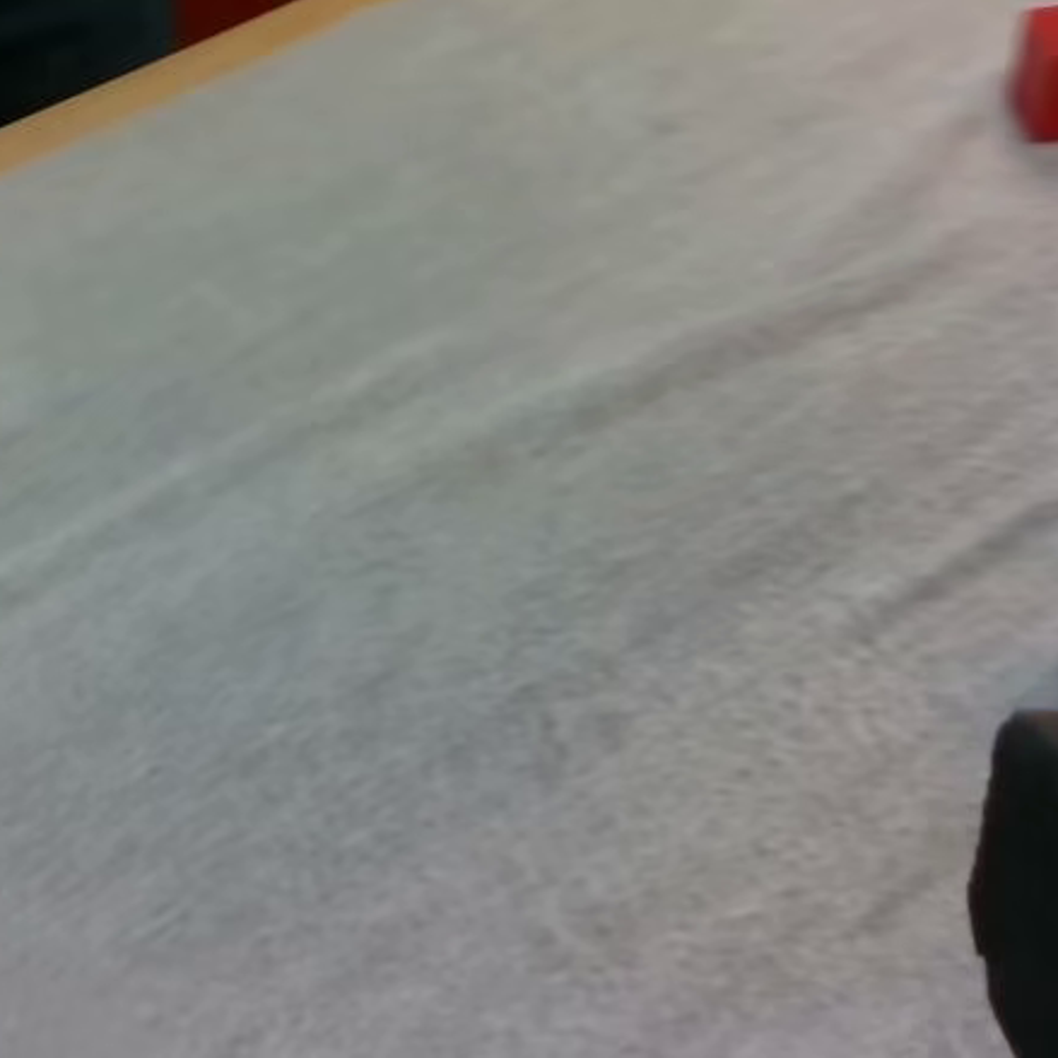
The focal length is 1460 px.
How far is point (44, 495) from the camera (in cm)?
53.6
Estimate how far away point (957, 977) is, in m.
0.36
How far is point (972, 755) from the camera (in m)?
0.41
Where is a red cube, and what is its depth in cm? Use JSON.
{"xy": [1047, 83], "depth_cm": 57.2}
